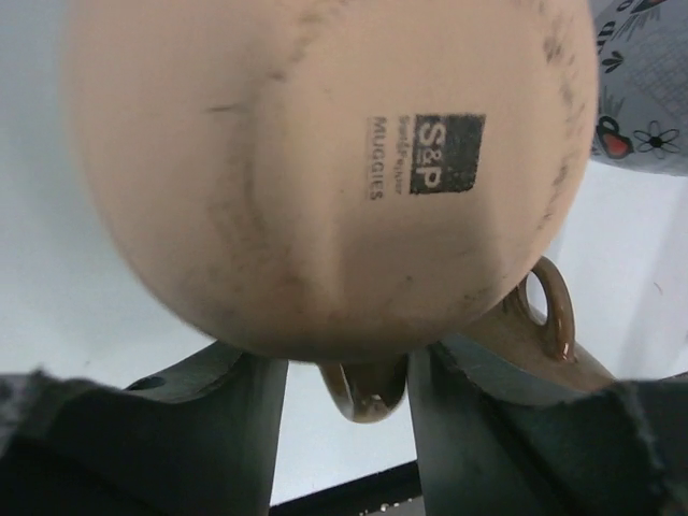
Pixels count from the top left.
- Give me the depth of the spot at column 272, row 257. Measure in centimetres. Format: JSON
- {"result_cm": 7.2}
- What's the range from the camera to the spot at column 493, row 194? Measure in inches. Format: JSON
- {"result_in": 3.0}
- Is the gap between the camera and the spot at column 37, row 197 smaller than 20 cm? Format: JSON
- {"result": true}
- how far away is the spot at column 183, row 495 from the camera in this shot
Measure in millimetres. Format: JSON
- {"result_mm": 62}
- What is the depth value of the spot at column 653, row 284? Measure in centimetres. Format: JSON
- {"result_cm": 23.7}
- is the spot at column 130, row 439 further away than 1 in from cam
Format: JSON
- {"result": true}
